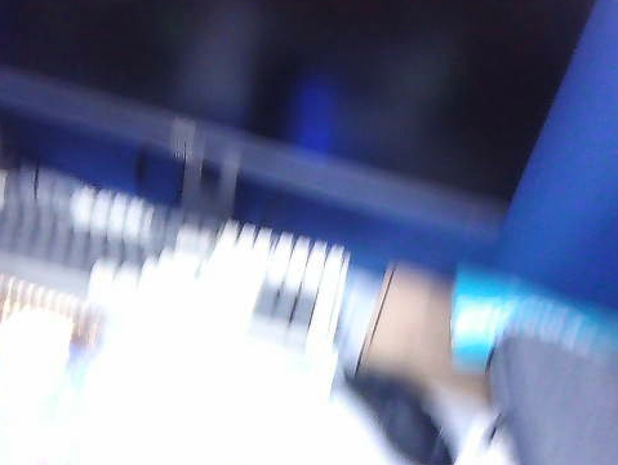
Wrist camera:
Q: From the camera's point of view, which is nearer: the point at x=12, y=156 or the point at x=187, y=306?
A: The point at x=187, y=306.
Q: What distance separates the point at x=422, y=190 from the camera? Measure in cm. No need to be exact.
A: 54 centimeters.
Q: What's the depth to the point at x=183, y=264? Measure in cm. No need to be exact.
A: 60 centimeters.
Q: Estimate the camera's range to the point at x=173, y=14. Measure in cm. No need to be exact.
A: 52 centimeters.
